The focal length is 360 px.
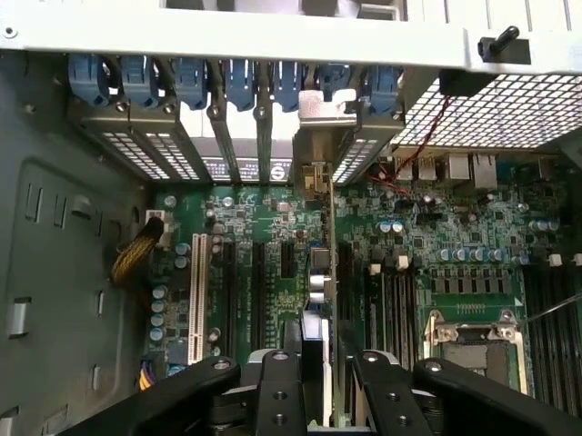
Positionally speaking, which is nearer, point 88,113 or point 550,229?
point 88,113

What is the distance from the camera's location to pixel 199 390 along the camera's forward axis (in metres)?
0.089

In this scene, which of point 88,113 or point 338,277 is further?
point 338,277

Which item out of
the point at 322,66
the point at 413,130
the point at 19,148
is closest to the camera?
the point at 19,148

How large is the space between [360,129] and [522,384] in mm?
228

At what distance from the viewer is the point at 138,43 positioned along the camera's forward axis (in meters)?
0.116

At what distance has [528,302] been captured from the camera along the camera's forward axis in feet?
0.864

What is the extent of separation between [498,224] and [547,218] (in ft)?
0.137

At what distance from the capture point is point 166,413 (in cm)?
8.0

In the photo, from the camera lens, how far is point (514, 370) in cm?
25.7

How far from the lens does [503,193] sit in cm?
27.9

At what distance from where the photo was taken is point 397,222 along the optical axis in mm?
261

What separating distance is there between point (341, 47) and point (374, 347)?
7.82 inches

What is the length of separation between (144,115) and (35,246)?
0.068m

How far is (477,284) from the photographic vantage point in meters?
0.262

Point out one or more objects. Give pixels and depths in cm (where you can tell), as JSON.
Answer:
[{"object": "gpu", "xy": [321, 272]}, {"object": "motherboard", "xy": [264, 227], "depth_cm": 26.2}]

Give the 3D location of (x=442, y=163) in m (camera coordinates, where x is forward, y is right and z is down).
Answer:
(0.258, 0.110, -0.043)

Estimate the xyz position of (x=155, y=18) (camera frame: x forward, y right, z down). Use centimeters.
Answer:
(11.7, -4.4, -6.7)
